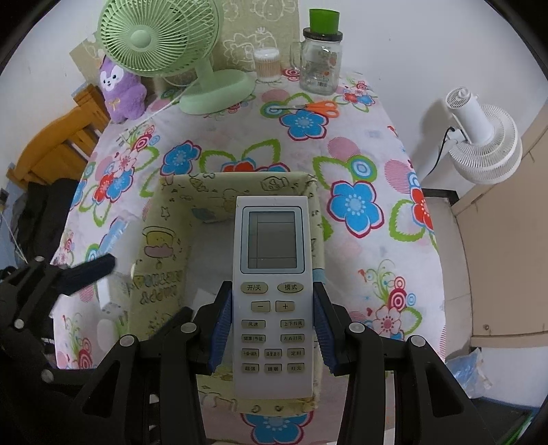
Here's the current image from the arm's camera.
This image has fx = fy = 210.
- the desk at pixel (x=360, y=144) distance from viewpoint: 11.9 inches
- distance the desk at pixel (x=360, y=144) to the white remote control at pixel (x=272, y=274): 11.5 inches
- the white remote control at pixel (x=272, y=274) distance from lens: 4.4 inches
